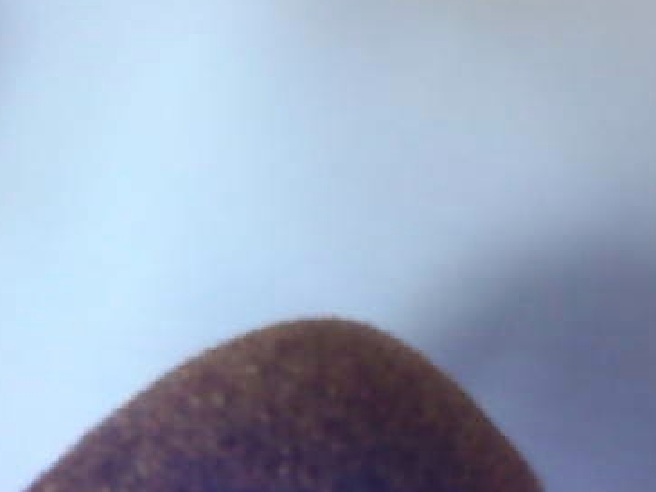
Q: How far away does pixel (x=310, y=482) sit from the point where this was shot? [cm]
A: 8
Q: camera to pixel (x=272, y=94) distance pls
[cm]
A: 18
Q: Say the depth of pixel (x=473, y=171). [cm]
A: 16
